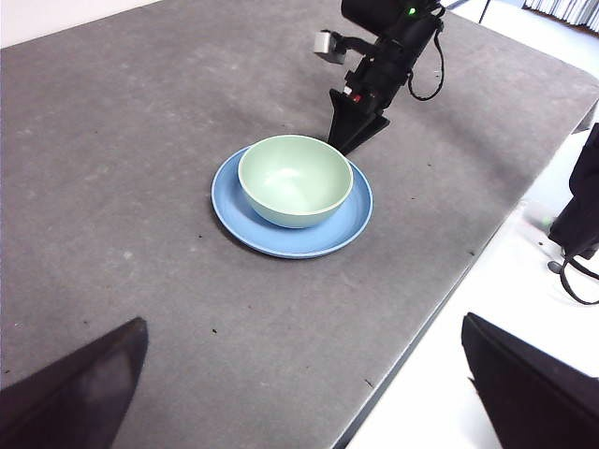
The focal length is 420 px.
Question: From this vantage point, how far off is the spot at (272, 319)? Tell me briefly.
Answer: Looks like 44.1 cm.

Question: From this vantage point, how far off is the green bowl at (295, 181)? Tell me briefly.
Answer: Looks like 55.9 cm.

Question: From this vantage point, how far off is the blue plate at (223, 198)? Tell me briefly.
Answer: Looks like 52.1 cm.

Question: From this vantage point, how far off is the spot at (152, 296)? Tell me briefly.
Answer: Looks like 44.2 cm.

